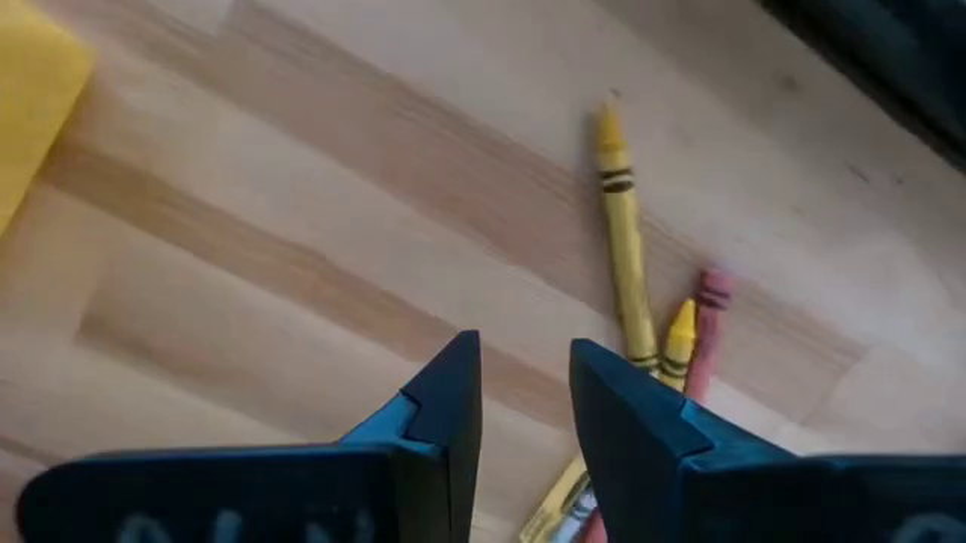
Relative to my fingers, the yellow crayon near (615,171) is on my right.
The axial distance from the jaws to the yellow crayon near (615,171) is 47 millimeters.
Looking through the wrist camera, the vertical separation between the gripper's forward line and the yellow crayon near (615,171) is 33 millimeters up.
